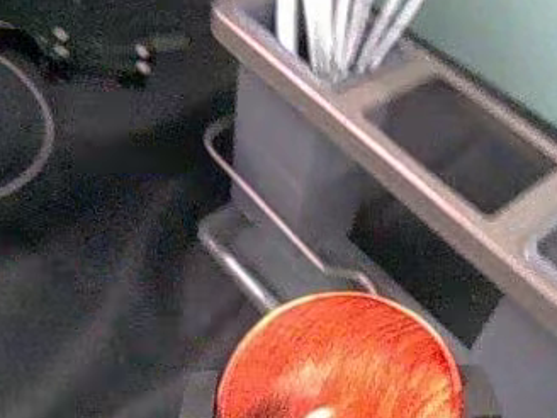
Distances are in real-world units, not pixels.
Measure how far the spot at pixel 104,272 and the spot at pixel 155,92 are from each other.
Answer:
0.149 meters
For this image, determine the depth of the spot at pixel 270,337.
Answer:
0.160 meters
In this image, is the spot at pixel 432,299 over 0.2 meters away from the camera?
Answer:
Yes
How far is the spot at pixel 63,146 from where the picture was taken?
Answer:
0.428 meters
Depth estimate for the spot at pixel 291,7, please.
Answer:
0.282 meters
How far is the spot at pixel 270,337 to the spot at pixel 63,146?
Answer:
0.308 meters
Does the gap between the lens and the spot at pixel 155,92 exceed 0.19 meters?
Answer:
Yes
